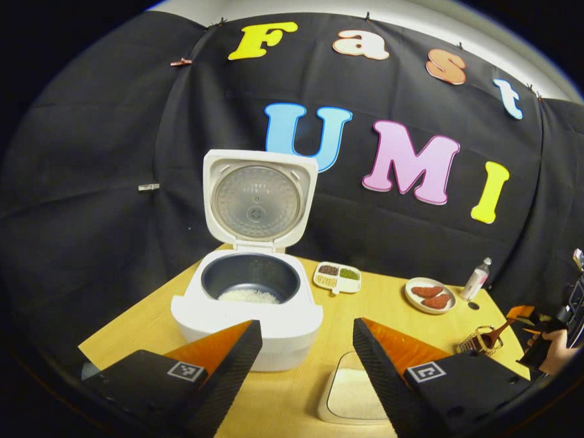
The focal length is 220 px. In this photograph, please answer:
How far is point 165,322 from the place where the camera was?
0.390 m

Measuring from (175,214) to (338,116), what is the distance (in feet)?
2.826

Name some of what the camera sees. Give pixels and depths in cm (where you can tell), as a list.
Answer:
- holder [478,343]
- white rice cooker [248,309]: 26.4 cm

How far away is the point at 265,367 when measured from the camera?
26.8 centimetres

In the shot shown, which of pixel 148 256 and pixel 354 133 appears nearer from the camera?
pixel 354 133

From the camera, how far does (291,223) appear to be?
19.85 inches

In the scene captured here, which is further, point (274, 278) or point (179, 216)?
point (179, 216)

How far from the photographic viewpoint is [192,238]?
953 mm

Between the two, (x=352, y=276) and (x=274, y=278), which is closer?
(x=274, y=278)

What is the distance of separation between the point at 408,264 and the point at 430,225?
20.8 centimetres

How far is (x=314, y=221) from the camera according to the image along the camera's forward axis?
81.8 cm

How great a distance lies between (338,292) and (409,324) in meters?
0.248

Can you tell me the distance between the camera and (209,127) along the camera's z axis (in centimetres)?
79.0

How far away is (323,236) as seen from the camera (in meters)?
0.824

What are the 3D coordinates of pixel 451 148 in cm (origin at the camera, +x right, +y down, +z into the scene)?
(60.4, -32.1, 59.3)

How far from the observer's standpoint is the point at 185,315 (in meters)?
0.237

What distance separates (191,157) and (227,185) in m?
0.555

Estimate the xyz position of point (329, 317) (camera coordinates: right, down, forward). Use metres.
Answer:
(0.096, 0.295, 0.494)
